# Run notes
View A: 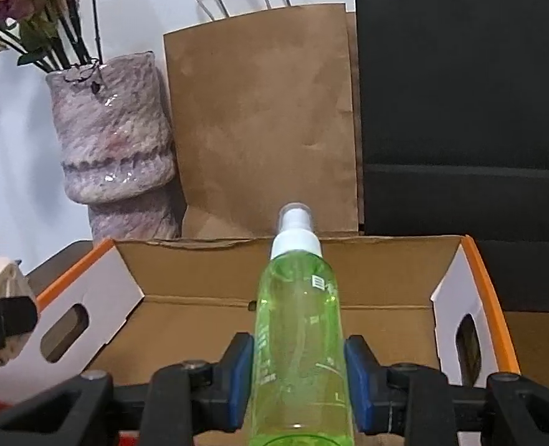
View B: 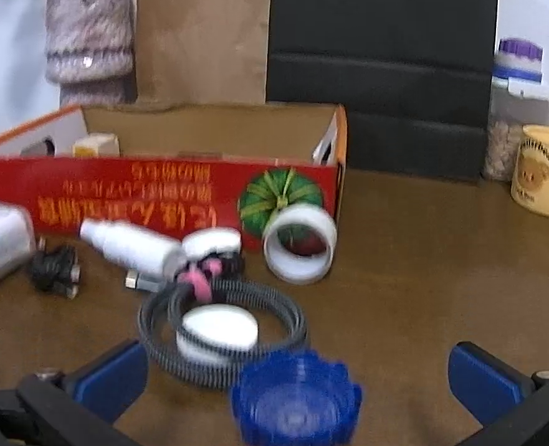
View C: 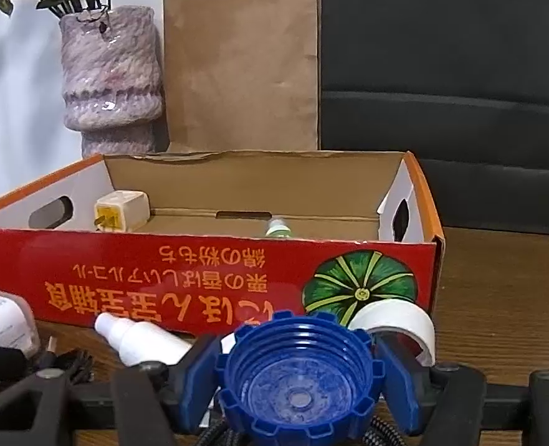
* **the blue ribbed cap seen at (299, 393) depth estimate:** 12.5 cm
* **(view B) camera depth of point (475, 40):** 44.1 cm
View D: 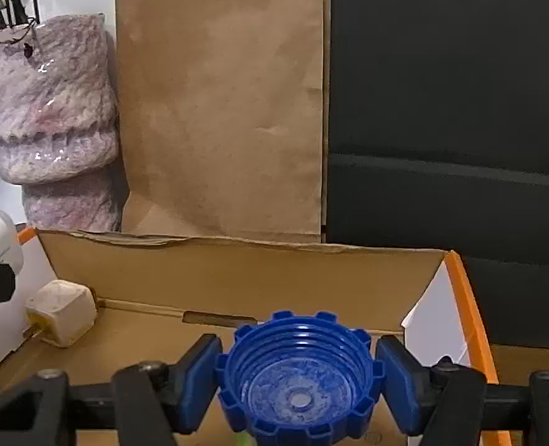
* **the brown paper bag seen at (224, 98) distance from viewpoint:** 35.7 cm
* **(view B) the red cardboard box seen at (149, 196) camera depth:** 32.8 cm
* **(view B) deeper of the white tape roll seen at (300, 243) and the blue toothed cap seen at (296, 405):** The white tape roll
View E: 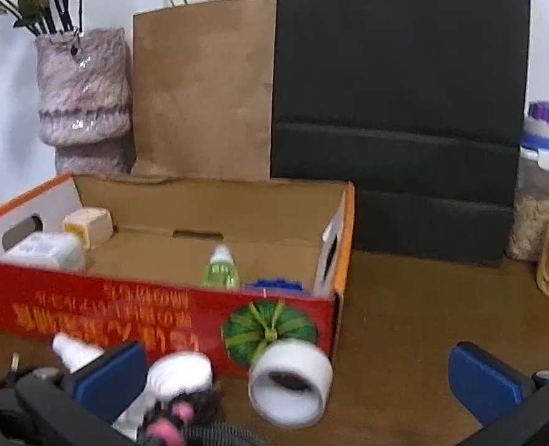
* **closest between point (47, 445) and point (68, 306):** Point (47, 445)
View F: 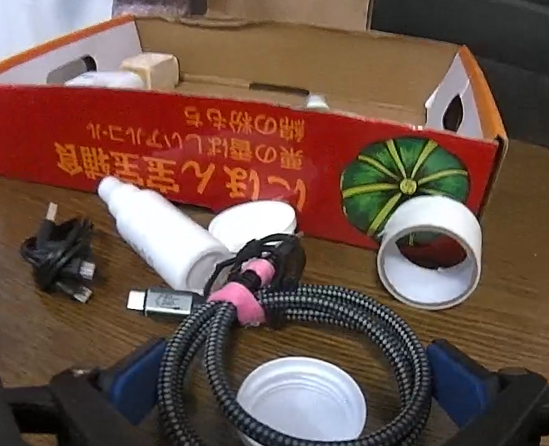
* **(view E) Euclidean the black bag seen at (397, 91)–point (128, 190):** 31.2 cm
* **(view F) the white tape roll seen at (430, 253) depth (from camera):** 21.2 cm
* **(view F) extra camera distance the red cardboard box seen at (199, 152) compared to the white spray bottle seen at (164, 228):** 3.0 cm
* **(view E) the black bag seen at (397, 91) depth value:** 42.6 cm
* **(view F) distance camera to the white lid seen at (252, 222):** 21.6 cm
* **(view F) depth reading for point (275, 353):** 16.5 cm
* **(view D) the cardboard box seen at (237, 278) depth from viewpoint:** 33.0 cm
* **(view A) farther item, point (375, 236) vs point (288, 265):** Point (375, 236)
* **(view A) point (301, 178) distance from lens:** 43.7 cm
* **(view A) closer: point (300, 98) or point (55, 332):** Point (55, 332)
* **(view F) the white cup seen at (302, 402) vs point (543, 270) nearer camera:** The white cup seen at (302, 402)
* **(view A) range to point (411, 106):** 34.6 cm
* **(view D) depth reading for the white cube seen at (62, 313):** 30.8 cm
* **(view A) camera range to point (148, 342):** 38.7 cm
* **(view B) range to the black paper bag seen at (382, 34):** 47.1 cm
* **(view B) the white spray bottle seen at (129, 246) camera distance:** 29.0 cm
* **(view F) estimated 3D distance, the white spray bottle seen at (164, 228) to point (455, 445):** 15.7 cm
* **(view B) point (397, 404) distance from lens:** 20.0 cm
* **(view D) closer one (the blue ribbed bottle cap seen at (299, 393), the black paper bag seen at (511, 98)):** The blue ribbed bottle cap
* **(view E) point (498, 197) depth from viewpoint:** 42.2 cm
